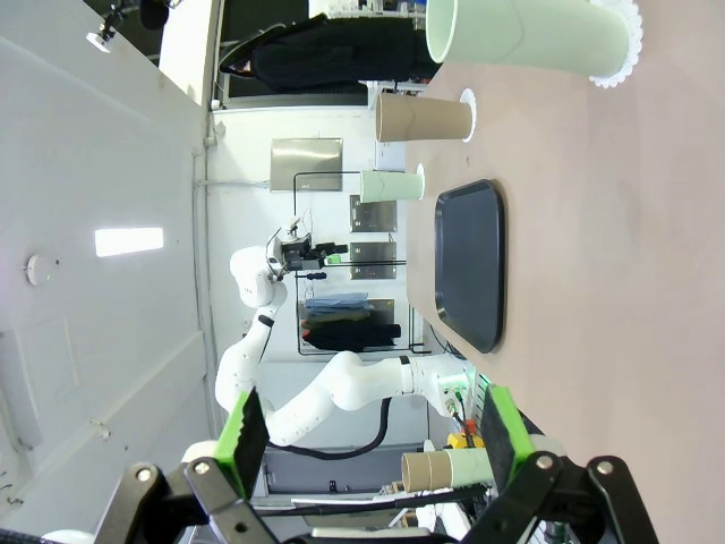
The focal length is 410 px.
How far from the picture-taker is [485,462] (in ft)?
2.55

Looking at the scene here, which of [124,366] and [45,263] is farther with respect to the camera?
[124,366]

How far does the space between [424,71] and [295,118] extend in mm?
2278

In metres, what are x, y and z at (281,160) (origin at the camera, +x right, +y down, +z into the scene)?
(-0.954, -1.348, 4.314)

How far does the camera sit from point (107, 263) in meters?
2.25

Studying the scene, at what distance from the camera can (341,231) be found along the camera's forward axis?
4.42m

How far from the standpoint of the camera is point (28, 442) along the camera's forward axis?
1.32 m

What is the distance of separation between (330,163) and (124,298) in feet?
8.76

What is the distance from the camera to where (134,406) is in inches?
97.02

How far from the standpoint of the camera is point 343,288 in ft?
14.36

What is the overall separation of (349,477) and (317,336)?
1.98m

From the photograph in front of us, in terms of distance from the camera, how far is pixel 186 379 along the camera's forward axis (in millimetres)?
3531

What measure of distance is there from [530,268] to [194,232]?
4043mm

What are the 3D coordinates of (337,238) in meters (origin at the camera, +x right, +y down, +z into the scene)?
(-0.339, -0.482, 4.415)

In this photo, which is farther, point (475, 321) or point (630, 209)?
point (475, 321)

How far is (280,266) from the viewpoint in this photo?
3.571ft

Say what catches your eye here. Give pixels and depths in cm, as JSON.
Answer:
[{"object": "brown cup", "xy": [421, 118], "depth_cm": 63.0}, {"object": "pale green cup", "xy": [527, 34], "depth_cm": 24.4}, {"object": "black tray", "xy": [470, 263], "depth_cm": 68.4}, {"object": "white coaster", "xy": [628, 45], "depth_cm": 25.0}, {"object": "beige table", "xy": [611, 261], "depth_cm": 32.0}]

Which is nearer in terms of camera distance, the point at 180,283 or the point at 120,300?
the point at 120,300
